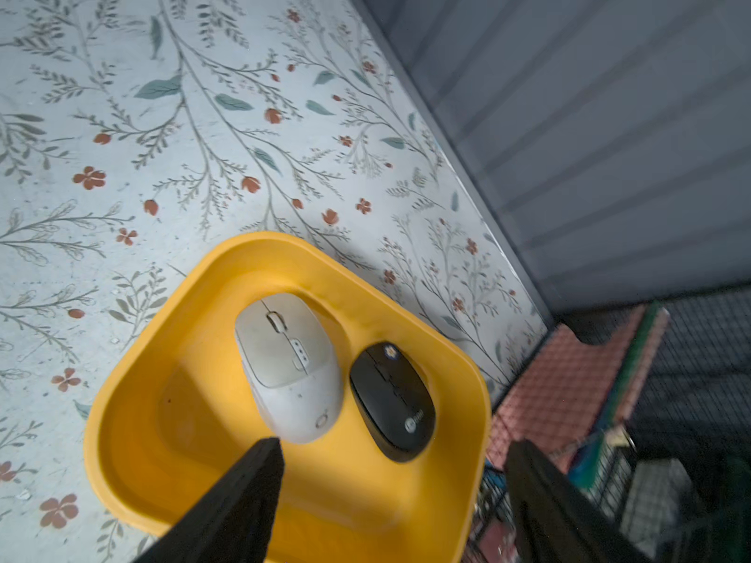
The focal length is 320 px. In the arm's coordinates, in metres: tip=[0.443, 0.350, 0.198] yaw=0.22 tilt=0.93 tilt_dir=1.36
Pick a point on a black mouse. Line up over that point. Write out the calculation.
Black mouse: at (391, 393)
Where the gripper would land: (293, 423)
Error right in the image ≈ 0.078 m
Error up in the image ≈ 0.018 m
Image right, in the arm's axes = (cos(yaw), sin(yaw)) = (cos(0.22), sin(0.22)) = (0.976, 0.218)
Image up, in the arm's axes = (-sin(yaw), cos(yaw)) = (-0.218, 0.976)
Move = error right * image right + error up * image up = 0.078 * (0.976, 0.218) + 0.018 * (-0.218, 0.976) = (0.072, 0.035) m
Goal = tip + move = (0.443, 0.350) + (0.072, 0.035) = (0.515, 0.385) m
Length of the move = sqrt(0.072^2 + 0.035^2) = 0.080 m
Lined up to begin with (within 0.02 m)? 0.080 >= 0.02, so no
